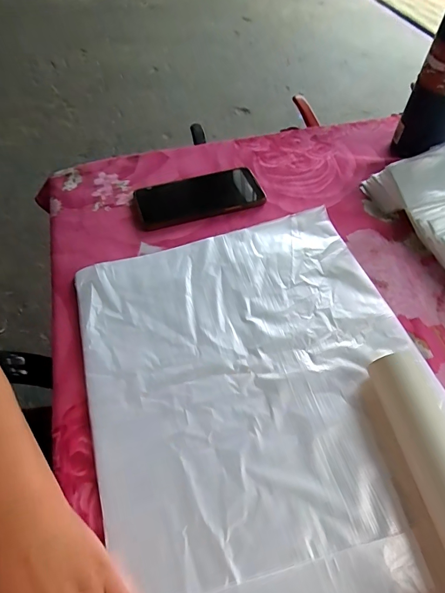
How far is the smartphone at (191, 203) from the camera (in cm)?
49.7
